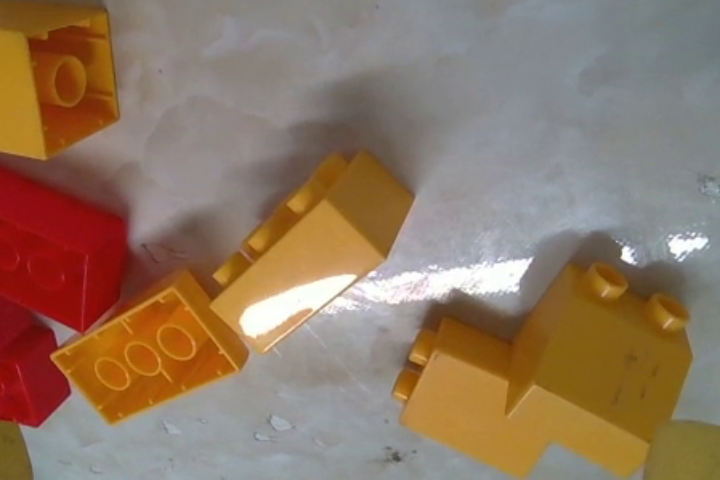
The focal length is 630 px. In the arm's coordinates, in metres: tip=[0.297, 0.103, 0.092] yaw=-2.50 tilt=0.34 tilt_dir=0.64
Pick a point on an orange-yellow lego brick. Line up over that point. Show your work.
Orange-yellow lego brick: at (164, 347)
Going straight down, the gripper lands at: (442, 216)
Gap right in the image ≈ -0.076 m
Gap up in the image ≈ -0.045 m
Image right, in the arm's axes = (cos(yaw), sin(yaw)) = (cos(-2.50), sin(-2.50)) = (-0.801, -0.598)
Image up, in the arm's axes = (-sin(yaw), cos(yaw)) = (0.598, -0.801)
Move = gap right * image right + gap up * image up = -0.076 * (-0.801, -0.598) + (-0.045) * (0.598, -0.801) = (0.034, 0.081) m
Goal = tip + move = (0.297, 0.103) + (0.034, 0.081) = (0.331, 0.184) m
Length of the move = sqrt(0.034^2 + 0.081^2) = 0.088 m
Lined up before moving (within 0.02 m)? 0.088 >= 0.02, so no
